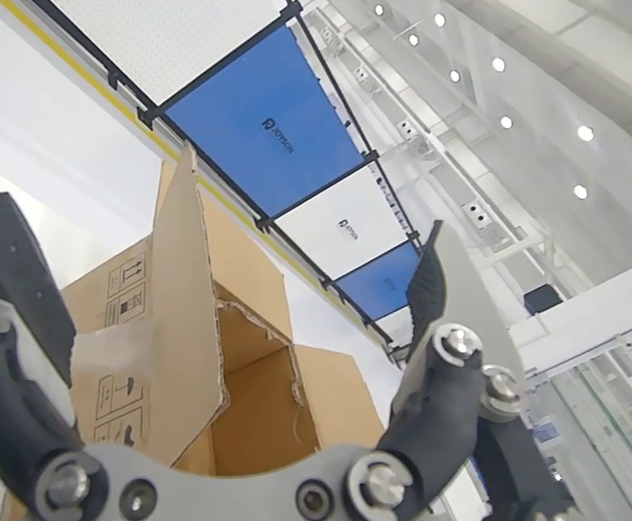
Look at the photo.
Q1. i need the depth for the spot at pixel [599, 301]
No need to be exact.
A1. 666 cm

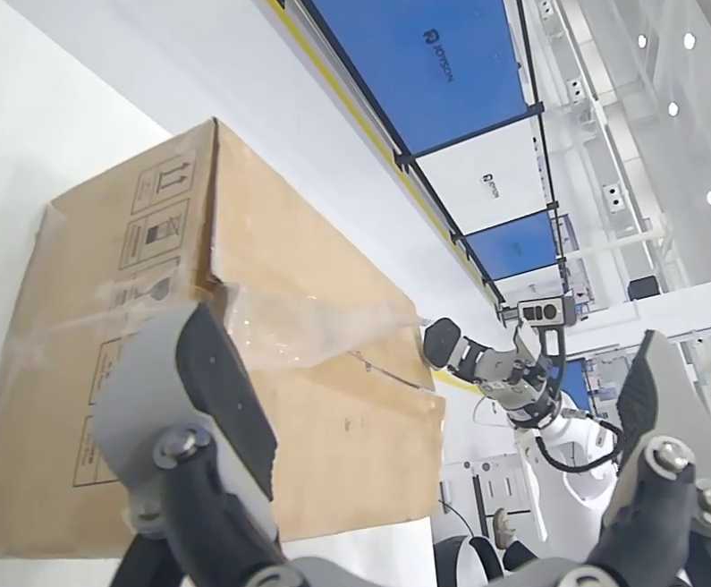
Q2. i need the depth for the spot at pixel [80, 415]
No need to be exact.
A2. 23 cm

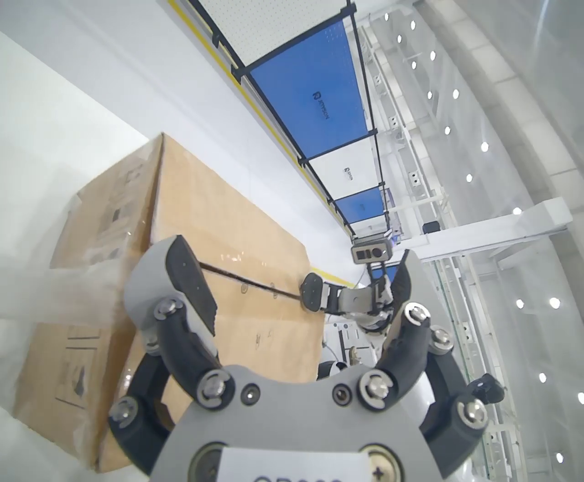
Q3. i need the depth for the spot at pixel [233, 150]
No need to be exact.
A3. 169 cm

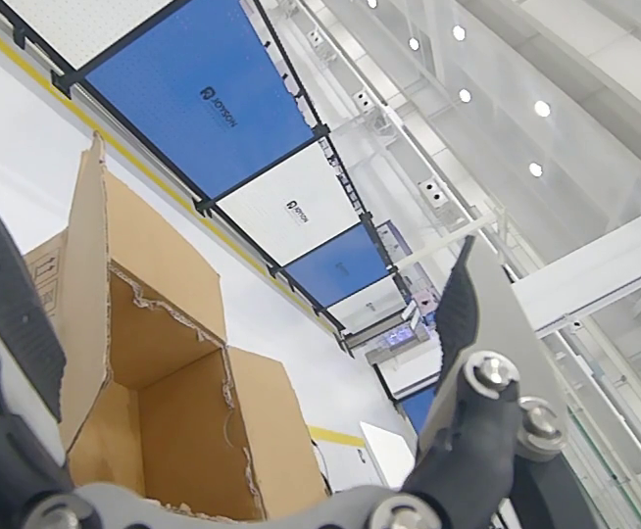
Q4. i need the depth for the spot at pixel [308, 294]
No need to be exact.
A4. 527 cm

